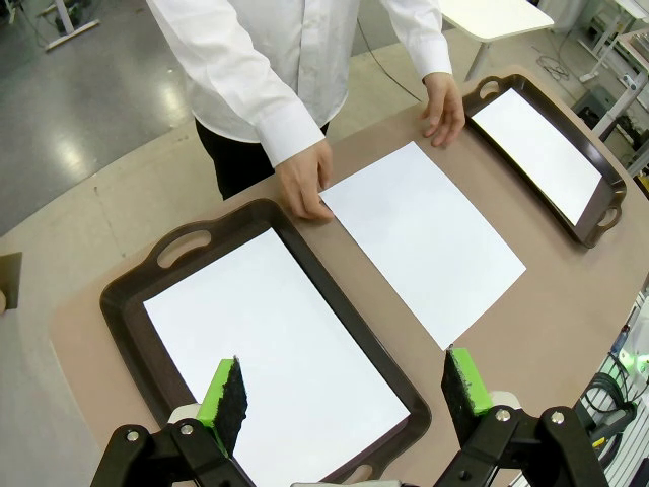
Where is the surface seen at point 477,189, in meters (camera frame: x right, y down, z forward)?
(0.270, -0.102, 0.597)

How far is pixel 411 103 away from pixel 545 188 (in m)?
1.536

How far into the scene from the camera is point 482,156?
2.067 feet

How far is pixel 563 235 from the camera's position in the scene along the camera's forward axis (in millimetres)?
579

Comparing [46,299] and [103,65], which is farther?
[103,65]

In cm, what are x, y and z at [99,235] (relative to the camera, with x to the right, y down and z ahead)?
(-97.2, -5.1, 139.4)

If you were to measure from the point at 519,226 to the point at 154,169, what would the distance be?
4.954ft

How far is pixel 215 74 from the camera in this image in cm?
42.4

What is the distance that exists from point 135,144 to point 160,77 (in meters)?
0.495

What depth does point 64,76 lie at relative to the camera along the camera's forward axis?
1.768 meters

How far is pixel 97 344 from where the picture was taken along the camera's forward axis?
1.431ft

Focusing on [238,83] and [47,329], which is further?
[47,329]

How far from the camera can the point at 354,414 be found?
1.409 ft

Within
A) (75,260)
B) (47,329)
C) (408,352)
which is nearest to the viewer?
(408,352)

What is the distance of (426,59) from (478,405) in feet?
1.891

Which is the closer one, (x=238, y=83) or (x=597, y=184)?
(x=238, y=83)

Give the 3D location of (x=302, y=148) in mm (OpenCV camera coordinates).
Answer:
(-25, -125, 452)

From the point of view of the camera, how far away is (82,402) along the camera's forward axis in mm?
399

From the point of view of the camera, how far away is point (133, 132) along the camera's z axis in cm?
161.8

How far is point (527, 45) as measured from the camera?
229.6 centimetres

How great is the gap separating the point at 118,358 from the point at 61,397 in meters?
1.116

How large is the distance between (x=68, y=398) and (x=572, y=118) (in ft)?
6.317

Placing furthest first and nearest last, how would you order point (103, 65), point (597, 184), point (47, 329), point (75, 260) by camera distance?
1. point (103, 65)
2. point (75, 260)
3. point (47, 329)
4. point (597, 184)
